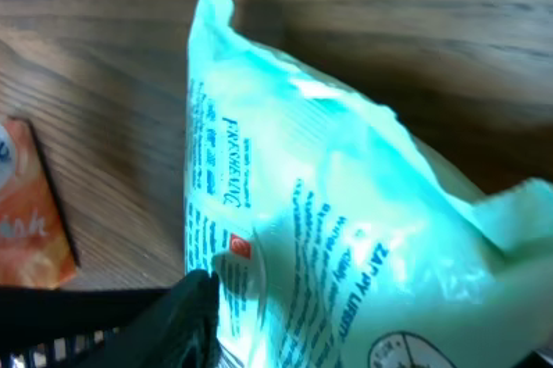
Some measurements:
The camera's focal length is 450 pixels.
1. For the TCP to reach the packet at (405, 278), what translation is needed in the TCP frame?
0.5 in to the right; 0.9 in up; 0.8 in back
